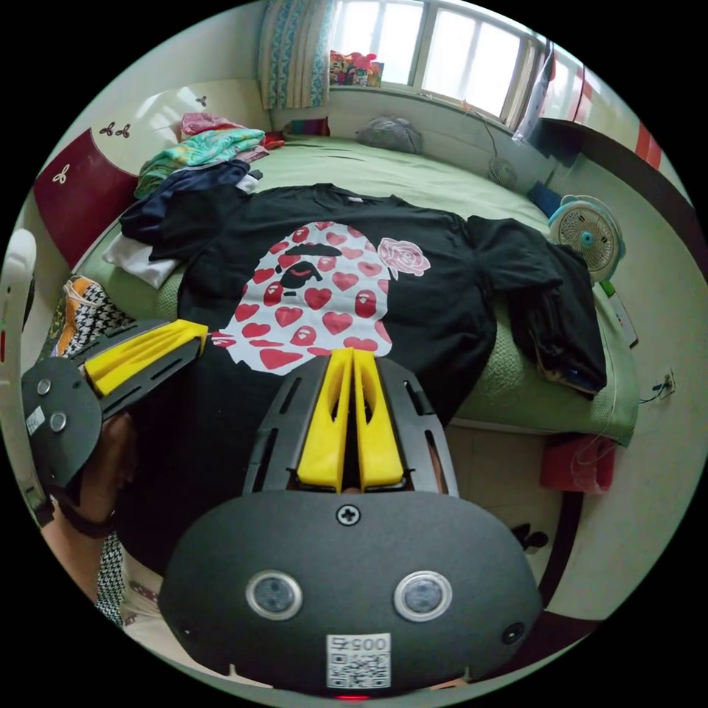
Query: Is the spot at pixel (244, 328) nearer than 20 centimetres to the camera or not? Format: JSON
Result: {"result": false}
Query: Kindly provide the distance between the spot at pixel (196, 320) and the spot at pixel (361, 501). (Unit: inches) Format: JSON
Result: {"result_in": 13.4}
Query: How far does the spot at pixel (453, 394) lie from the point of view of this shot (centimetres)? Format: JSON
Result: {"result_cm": 26.8}
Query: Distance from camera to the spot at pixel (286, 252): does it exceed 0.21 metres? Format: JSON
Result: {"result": true}
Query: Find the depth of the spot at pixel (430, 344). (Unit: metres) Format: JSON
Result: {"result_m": 0.258}
